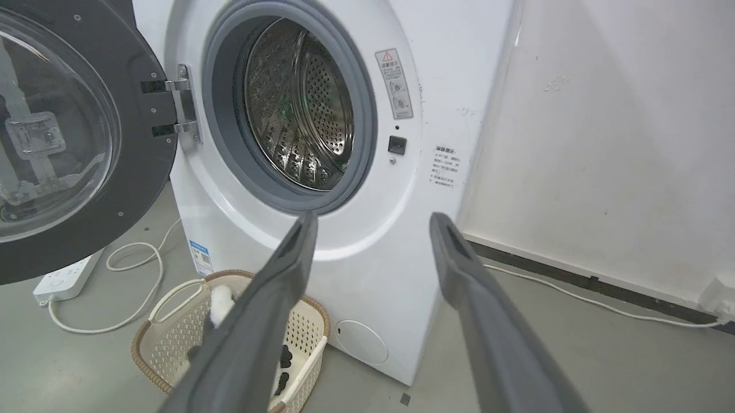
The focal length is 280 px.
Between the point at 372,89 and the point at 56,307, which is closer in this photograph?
the point at 372,89

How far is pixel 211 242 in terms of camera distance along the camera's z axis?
25.59 inches

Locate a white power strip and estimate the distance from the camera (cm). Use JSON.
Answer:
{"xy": [64, 281], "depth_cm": 70.1}

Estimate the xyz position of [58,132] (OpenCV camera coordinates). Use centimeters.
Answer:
(-44.2, -10.5, 38.7)

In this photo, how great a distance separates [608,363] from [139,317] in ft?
3.63

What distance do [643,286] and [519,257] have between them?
12.68 inches

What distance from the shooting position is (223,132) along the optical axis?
519 millimetres

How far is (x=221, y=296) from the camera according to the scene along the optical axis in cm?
55.0

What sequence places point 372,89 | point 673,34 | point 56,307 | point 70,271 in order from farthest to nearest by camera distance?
point 70,271, point 56,307, point 673,34, point 372,89

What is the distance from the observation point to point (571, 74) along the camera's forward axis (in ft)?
2.14

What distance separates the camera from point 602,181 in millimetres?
708

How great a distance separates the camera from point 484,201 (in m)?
0.87

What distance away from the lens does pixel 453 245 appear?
0.299 ft

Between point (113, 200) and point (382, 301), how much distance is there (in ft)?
1.60

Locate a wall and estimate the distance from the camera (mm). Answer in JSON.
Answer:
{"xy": [603, 143], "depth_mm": 677}

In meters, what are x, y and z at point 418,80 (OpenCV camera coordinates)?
(0.058, -0.136, 0.307)

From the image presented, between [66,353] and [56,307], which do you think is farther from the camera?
[56,307]

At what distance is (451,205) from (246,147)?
42.0cm

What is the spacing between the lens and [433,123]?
0.32 metres
